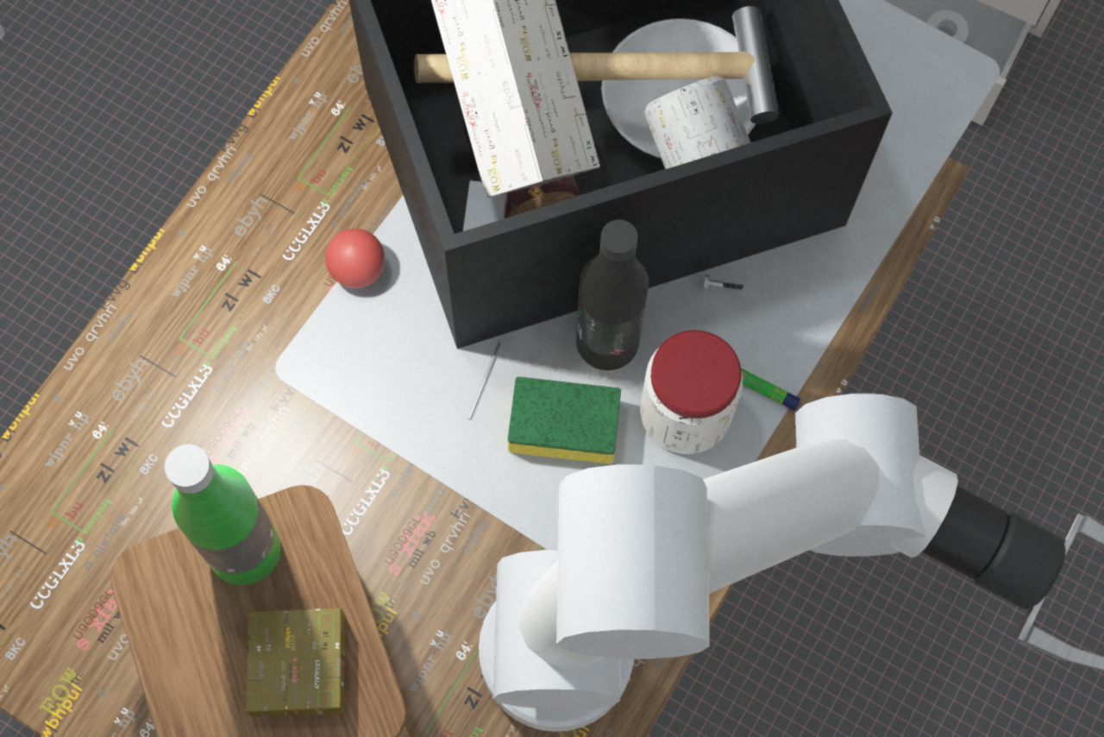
### Tell me how far it is between the surface at (x=675, y=551) and the jar at (x=691, y=392). (in cm)
Somewhere around 35 centimeters.

### How much distance separates the camera from the surface at (x=1042, y=261), in cm?
Somewhere near 240 centimeters.

### the hammer at (x=668, y=66) further than 300 centimeters from cam
no

### Looking at this photo, what's the depth of the bottle at (x=611, y=300), in cm?
137 centimeters.

### How far from the camera would you say the jar at (x=691, y=392) is, in cm?
Depth: 139 centimeters.

